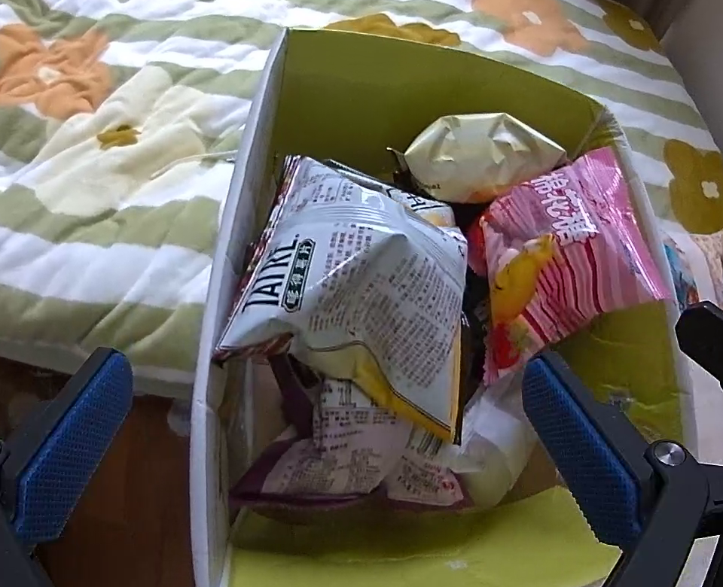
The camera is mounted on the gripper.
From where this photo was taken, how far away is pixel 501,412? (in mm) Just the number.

226

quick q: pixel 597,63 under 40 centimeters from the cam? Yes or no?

no

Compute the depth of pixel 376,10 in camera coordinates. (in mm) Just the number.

738

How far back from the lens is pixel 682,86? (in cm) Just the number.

88

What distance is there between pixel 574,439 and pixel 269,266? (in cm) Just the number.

13

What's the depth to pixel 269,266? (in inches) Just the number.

7

